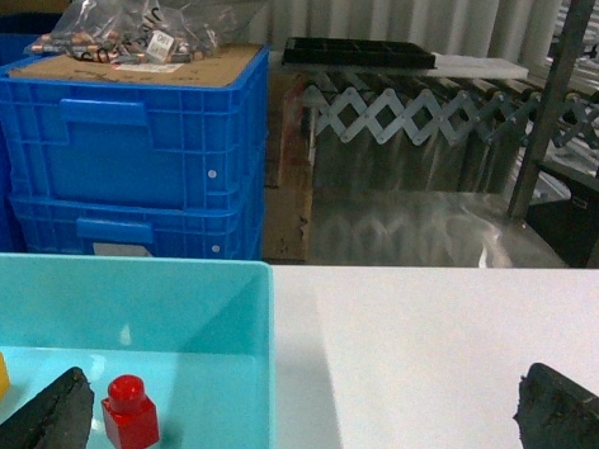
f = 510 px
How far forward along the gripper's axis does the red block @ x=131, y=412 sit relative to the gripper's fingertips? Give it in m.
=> Estimated 0.183 m.
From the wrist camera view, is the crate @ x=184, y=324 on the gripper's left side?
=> Yes
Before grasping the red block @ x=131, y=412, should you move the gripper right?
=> No
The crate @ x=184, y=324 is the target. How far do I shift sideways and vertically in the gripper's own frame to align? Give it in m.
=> To line the gripper up with the crate @ x=184, y=324 in its own frame, it should move 0.076 m left and 0.223 m down.
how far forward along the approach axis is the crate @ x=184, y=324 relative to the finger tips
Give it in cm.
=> About 29.9 cm, forward only.
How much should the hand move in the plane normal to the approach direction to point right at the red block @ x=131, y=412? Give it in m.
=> Move the gripper 0.099 m left and 0.214 m down.
